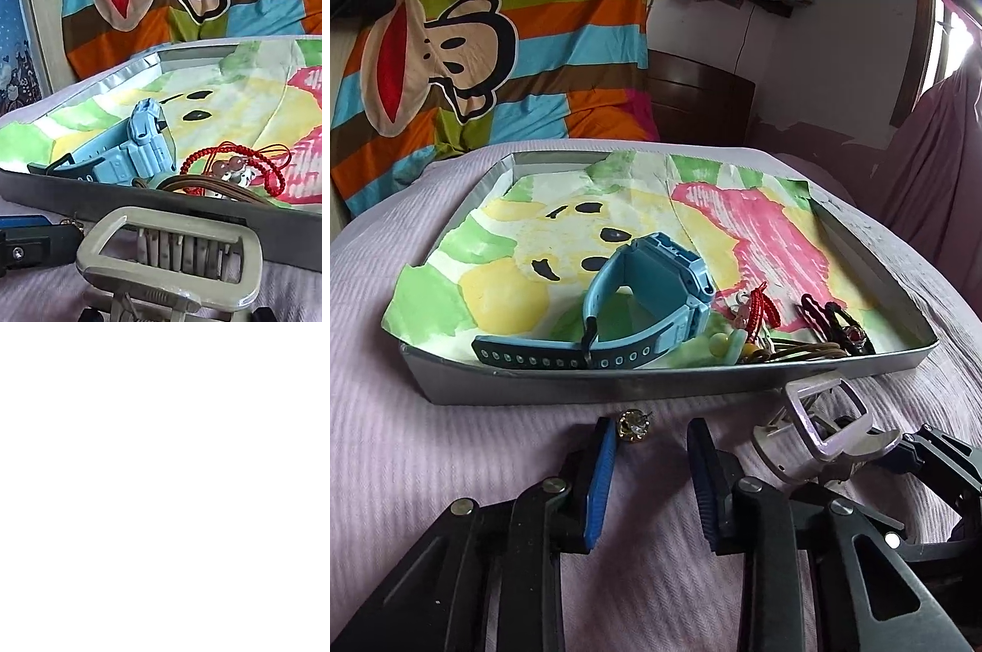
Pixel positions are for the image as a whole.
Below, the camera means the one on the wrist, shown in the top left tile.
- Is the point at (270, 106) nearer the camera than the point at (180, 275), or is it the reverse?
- the point at (180, 275)
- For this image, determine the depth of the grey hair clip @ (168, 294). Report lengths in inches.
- 4 inches
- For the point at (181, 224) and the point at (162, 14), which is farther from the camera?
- the point at (162, 14)
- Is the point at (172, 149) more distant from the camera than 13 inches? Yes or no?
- no
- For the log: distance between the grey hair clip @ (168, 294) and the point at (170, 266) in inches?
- 1 inch
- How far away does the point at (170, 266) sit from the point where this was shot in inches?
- 5 inches
